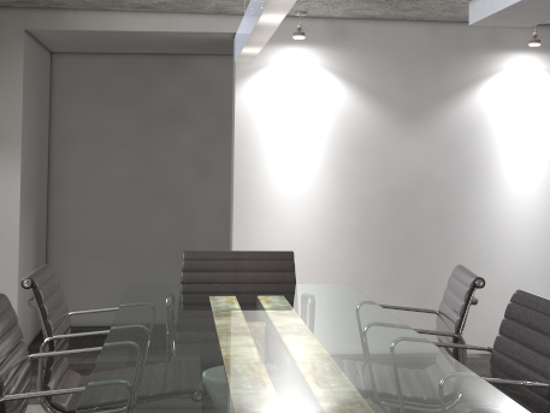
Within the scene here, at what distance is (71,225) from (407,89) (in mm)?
2779

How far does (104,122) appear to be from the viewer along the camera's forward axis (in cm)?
800

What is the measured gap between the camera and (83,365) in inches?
257

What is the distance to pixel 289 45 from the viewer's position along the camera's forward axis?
673cm

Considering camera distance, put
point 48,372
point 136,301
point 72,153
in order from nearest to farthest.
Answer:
point 48,372, point 136,301, point 72,153

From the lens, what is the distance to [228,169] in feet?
26.6

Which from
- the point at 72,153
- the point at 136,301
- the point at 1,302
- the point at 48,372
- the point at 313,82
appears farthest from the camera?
the point at 72,153

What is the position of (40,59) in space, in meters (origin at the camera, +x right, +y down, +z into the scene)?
(-1.60, -1.01, 7.37)

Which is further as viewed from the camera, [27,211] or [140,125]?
[140,125]

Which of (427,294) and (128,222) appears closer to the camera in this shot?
(427,294)

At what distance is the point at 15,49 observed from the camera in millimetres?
6588

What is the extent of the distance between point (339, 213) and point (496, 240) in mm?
1044

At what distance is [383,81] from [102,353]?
14.0 ft

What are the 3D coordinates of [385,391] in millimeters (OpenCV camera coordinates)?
(244, 405, 2371)

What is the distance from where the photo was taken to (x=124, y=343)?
9.84ft

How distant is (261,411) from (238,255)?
2.40 meters

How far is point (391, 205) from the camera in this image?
683cm

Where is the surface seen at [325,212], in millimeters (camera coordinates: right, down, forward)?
(323, 36, 6793)

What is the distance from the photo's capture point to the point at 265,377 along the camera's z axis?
2.53m

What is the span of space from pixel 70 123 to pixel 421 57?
108 inches

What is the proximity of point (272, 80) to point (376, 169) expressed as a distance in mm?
872

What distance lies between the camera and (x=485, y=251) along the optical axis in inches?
271

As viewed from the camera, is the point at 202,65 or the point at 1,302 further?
the point at 202,65
